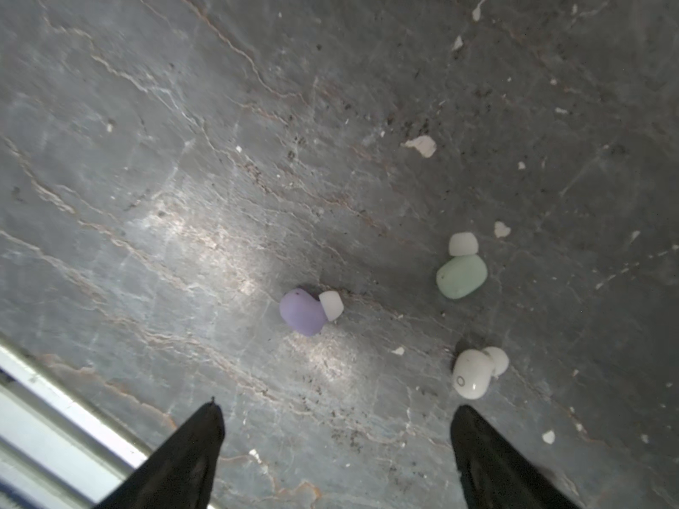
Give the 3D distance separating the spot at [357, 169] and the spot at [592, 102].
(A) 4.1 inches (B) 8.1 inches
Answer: (A) 4.1 inches
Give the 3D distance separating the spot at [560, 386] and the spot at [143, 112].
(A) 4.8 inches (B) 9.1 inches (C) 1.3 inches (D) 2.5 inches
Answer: (B) 9.1 inches
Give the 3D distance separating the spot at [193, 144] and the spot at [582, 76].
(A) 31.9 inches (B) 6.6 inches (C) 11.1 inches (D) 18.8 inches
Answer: (B) 6.6 inches
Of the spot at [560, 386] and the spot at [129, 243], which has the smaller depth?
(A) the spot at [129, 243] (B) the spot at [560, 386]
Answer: (A) the spot at [129, 243]
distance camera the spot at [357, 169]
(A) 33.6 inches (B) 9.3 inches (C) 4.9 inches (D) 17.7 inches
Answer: (C) 4.9 inches
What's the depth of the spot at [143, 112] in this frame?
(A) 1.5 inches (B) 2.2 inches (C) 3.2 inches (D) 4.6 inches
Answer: (D) 4.6 inches
